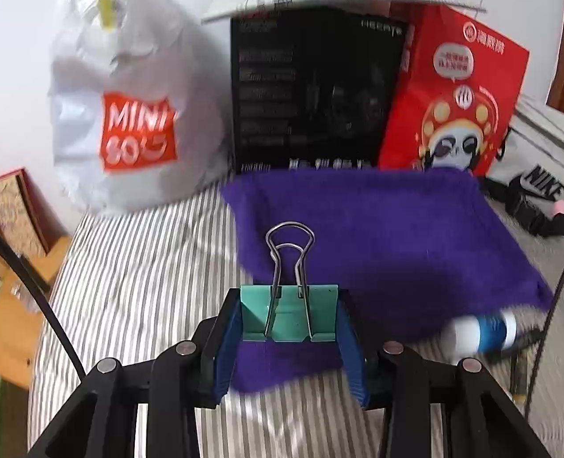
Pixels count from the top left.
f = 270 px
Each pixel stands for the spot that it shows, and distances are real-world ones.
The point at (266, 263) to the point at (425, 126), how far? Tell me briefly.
Around 28.5 centimeters.
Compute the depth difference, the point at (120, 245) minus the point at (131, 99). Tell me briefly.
Just about 7.9 centimeters.
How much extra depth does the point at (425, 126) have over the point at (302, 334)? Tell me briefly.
Close to 20.7 centimeters.
